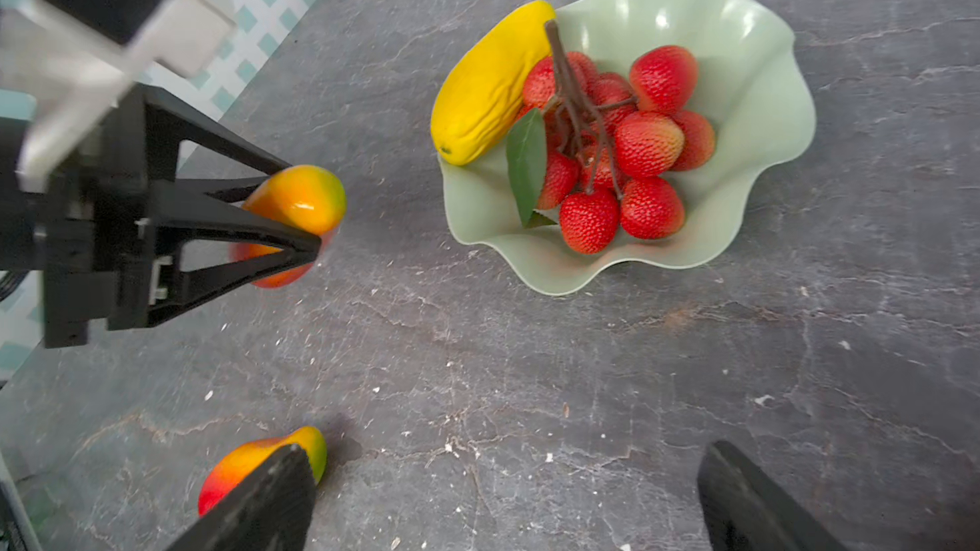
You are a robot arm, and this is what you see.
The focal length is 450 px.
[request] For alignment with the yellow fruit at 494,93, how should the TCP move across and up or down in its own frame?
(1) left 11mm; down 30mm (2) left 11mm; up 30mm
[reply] 2
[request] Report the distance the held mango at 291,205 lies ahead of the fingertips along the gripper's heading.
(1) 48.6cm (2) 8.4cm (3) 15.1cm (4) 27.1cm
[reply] 3
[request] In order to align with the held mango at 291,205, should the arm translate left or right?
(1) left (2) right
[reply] 1
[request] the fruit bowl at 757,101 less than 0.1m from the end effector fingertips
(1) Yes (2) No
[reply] 2
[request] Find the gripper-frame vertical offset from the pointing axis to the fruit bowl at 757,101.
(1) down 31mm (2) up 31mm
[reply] 2
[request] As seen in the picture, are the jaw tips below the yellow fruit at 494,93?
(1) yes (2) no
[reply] 1
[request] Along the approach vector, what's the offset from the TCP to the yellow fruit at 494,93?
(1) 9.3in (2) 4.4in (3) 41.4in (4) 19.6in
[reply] 1
